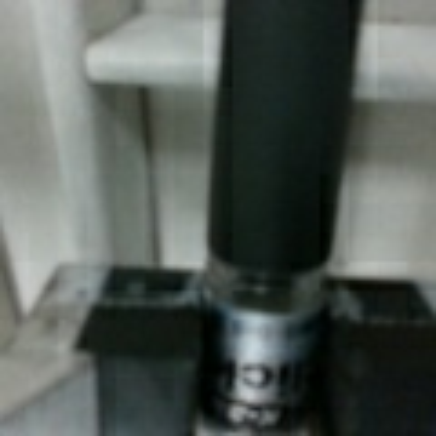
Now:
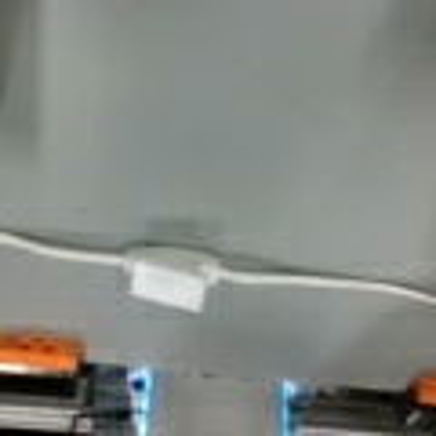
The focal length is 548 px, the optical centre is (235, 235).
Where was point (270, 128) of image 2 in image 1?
out of view
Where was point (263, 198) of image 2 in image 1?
out of view
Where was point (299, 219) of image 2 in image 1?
out of view
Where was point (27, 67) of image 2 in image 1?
out of view
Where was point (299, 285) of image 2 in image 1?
out of view
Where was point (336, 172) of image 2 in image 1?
out of view
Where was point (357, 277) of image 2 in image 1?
out of view
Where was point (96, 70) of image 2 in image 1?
out of view
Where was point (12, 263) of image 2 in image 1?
out of view
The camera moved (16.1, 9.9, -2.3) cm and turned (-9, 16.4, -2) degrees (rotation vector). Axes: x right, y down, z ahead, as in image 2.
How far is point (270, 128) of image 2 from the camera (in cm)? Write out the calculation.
Same point in image 1: out of view, so can't triangulate
Depth ~ 29.1 cm
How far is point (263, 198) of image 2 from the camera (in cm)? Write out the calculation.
Same point in image 1: out of view, so can't triangulate
Depth ~ 32.0 cm
